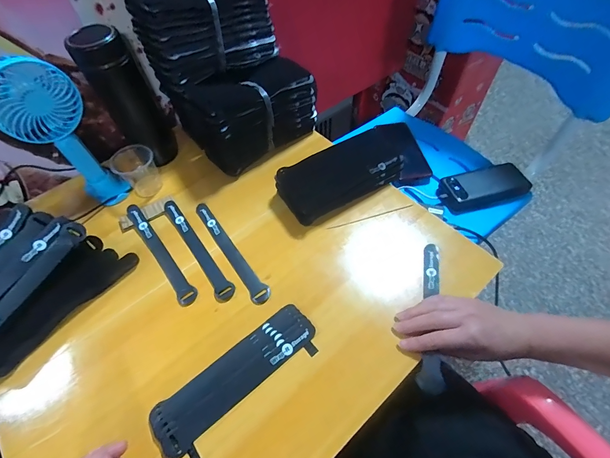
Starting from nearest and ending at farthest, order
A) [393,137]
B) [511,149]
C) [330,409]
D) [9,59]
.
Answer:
1. [330,409]
2. [9,59]
3. [393,137]
4. [511,149]

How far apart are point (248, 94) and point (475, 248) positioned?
1.386 feet

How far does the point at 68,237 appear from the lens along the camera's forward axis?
0.420m

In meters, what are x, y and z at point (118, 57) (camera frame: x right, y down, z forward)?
(-0.277, -0.254, 0.465)

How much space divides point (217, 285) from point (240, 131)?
247mm

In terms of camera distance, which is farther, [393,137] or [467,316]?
[393,137]

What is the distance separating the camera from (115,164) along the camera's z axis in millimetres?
590

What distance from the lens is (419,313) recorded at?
0.387 m

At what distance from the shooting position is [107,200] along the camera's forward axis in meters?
0.541

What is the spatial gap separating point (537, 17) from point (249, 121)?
0.580 metres

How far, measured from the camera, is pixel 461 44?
71.9 centimetres

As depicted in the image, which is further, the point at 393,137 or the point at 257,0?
the point at 393,137

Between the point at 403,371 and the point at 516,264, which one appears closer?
the point at 403,371

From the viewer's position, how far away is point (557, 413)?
1.157 feet

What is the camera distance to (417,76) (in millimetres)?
1095

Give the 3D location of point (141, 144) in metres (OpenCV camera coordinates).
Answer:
(-0.278, -0.143, 0.532)

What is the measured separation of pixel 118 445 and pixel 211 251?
0.244 meters

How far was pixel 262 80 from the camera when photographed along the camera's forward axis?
602 mm

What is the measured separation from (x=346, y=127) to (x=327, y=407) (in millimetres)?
1032

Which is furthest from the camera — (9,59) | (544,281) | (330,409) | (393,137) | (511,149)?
(511,149)

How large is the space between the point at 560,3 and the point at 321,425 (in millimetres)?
930

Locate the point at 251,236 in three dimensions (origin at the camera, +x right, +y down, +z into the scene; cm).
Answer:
(-8.2, 1.1, 48.0)

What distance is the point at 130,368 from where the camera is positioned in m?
0.385
